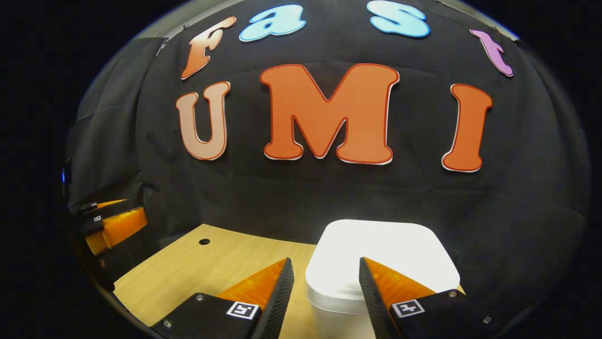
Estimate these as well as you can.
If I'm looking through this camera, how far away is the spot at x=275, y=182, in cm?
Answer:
56.6 cm
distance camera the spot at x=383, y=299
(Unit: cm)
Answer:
6.8 cm
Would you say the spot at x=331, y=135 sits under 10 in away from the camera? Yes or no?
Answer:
no
